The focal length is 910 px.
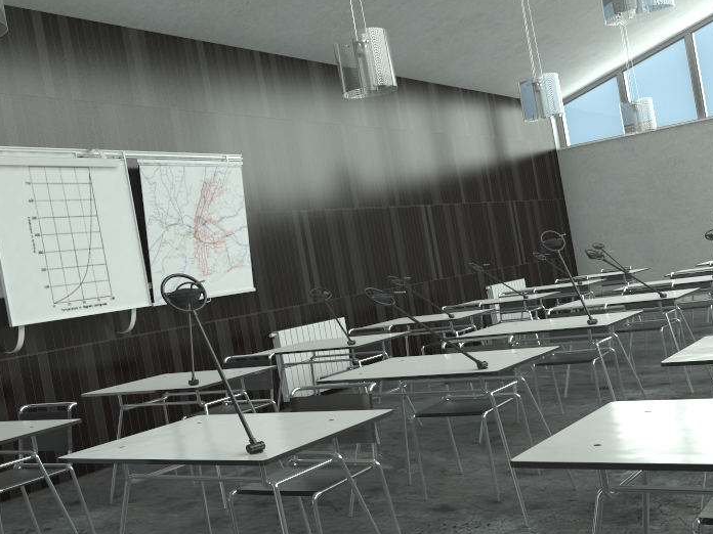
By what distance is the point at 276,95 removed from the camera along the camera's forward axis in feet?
28.0

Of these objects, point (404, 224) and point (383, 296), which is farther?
point (404, 224)

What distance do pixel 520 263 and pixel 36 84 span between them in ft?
25.9

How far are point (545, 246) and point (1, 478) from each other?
10.3ft

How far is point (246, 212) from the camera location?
787 cm

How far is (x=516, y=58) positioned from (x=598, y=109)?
10.1ft

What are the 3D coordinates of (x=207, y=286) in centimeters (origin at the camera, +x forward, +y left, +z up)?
(721, 119, -16)

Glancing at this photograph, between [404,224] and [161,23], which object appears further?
[404,224]

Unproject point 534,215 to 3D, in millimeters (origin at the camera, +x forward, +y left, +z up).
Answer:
(13232, -2532, 736)

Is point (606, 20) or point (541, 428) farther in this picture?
point (541, 428)

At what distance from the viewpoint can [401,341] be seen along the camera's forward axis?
9.70m

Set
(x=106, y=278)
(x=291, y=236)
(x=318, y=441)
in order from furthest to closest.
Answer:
(x=291, y=236), (x=106, y=278), (x=318, y=441)

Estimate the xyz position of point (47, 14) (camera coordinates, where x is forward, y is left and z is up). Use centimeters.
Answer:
(641, 221, 181)

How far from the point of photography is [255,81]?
8301mm

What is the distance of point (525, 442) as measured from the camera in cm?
532

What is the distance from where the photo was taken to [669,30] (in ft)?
43.2

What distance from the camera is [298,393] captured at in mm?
7984

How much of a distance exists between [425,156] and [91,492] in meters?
6.43

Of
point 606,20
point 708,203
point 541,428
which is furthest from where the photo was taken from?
point 708,203

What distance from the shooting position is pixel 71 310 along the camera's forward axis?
5.86 m

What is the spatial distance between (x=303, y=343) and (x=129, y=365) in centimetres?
128

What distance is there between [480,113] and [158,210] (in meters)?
6.50

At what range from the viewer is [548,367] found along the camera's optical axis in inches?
329
